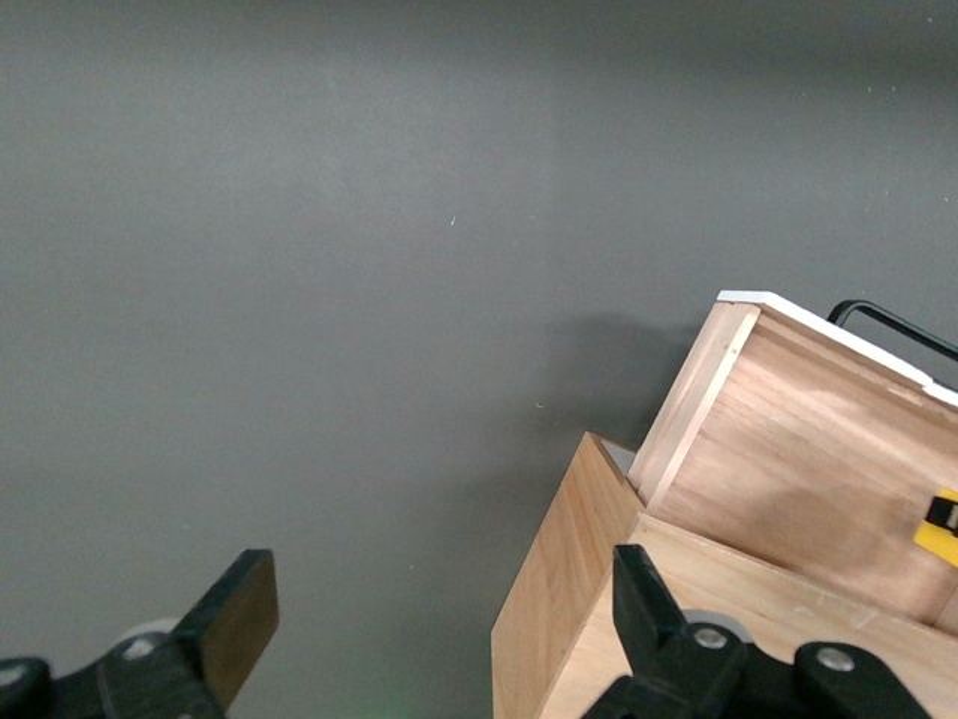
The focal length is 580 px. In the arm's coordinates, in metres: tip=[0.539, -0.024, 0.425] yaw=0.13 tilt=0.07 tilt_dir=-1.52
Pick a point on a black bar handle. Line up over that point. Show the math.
Black bar handle: pixel (889, 318)
Going straight down, the gripper lands at: (476, 360)
Offset right in the image ≈ 0.320 m
Offset up in the image ≈ 0.049 m
Image right, in the arm's axes = (cos(yaw), sin(yaw)) = (cos(0.13), sin(0.13)) = (0.992, 0.130)
Image up, in the arm's axes = (-sin(yaw), cos(yaw)) = (-0.130, 0.992)
Move = offset right · image right + offset up · image up = 0.320 · (0.992, 0.130) + 0.049 · (-0.130, 0.992) = (0.311, 0.090) m
Goal = tip + move = (0.539, -0.024) + (0.311, 0.090) = (0.850, 0.066) m
Length of the move = √(0.311² + 0.090²) = 0.324 m
Lined up before moving (within 0.02 m)? 0.324 ≥ 0.02, so no
